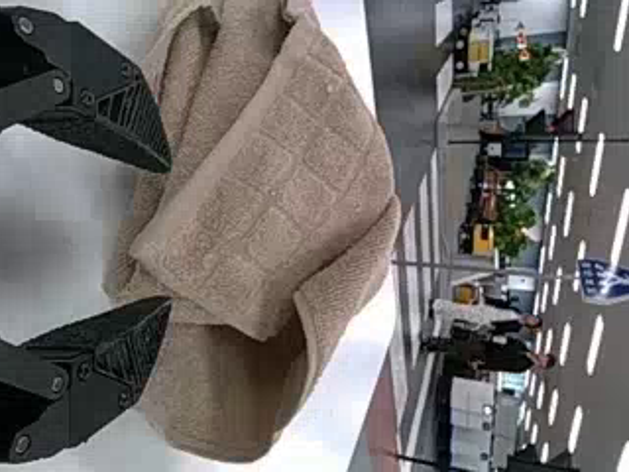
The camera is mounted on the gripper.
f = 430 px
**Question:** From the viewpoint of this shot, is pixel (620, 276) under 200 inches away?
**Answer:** yes

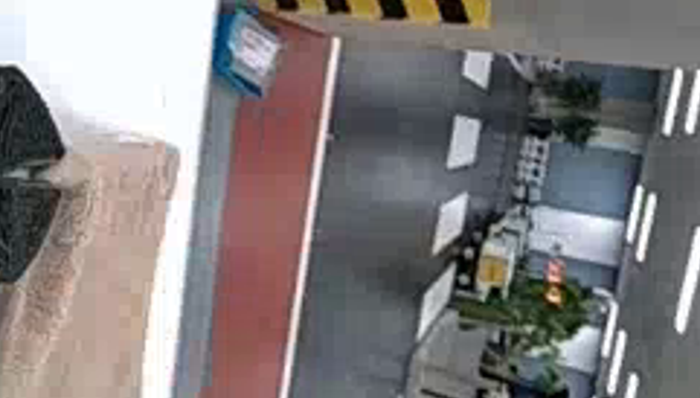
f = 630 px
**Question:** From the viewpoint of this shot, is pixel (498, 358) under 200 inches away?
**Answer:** no

